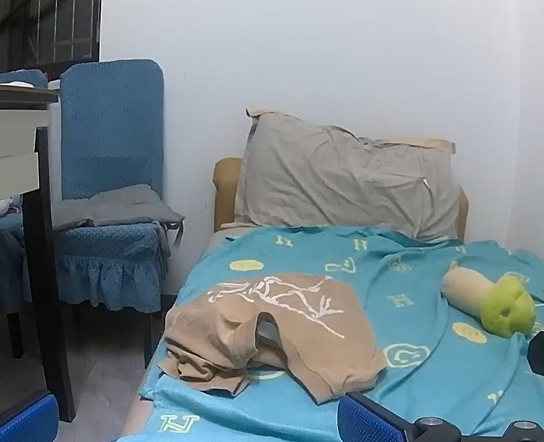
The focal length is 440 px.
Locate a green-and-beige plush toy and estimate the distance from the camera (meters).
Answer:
[491, 296], 0.691 meters

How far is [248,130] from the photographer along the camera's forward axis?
1448mm

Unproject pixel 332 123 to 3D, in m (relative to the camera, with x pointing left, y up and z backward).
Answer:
(-0.210, 0.332, -1.444)

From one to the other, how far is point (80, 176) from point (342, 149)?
2.877 ft

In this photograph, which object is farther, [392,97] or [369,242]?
[392,97]

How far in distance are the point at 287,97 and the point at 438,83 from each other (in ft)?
1.81

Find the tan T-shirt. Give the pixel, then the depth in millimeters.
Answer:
(273, 328), 498 millimeters

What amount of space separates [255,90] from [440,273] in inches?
33.42

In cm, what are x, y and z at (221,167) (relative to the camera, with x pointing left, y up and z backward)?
(15.7, 17.2, -138.4)

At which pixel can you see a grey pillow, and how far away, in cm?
(347, 189), 124.6 cm

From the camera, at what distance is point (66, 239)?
3.432ft

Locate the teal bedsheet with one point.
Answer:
[416,392]

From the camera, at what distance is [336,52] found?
1.41 meters

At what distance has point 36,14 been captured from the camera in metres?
1.42

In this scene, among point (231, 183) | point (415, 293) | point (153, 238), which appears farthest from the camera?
point (231, 183)

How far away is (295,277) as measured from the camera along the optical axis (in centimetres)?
65.8

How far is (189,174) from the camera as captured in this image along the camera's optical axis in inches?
58.01

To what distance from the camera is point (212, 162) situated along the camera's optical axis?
146.5cm

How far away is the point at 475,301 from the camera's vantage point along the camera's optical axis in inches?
28.33

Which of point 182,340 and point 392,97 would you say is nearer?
point 182,340

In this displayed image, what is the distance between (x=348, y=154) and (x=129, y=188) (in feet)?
2.36
